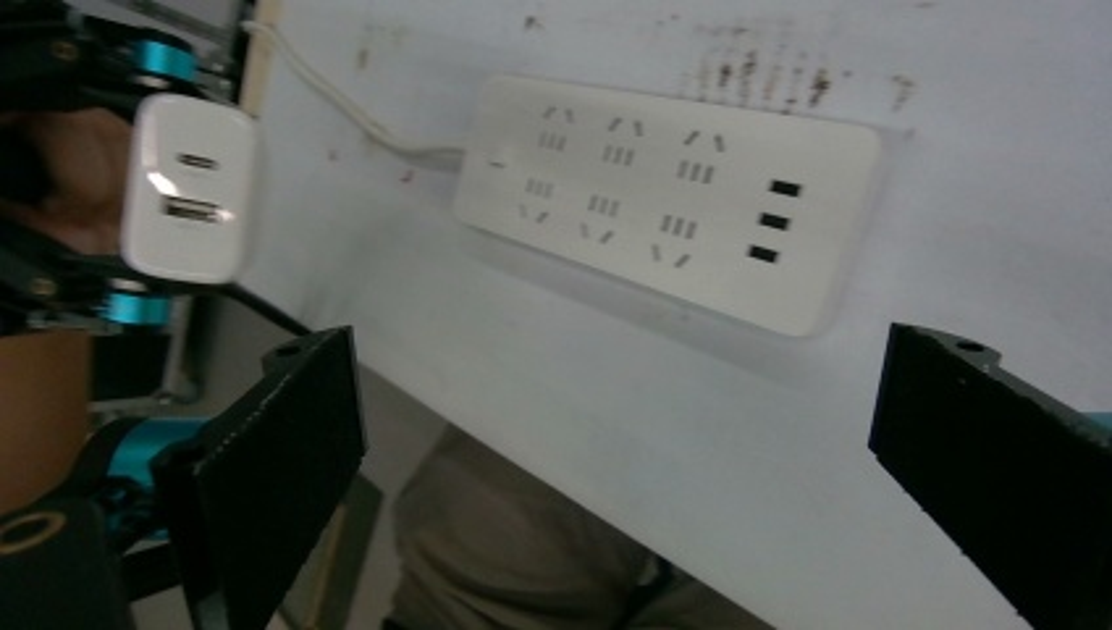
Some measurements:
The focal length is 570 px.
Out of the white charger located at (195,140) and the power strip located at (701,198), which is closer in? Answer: The white charger, I think.
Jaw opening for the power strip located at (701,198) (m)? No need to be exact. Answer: That'd be about 0.08 m.
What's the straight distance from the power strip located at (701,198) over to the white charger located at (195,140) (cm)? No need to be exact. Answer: roughly 19 cm
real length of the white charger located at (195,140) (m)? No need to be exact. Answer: About 0.05 m.
